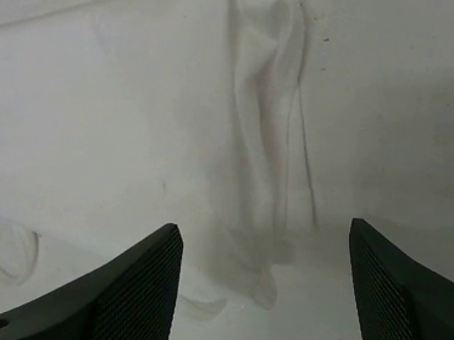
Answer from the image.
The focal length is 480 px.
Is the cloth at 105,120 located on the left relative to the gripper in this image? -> Yes
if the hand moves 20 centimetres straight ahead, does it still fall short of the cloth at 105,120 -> No
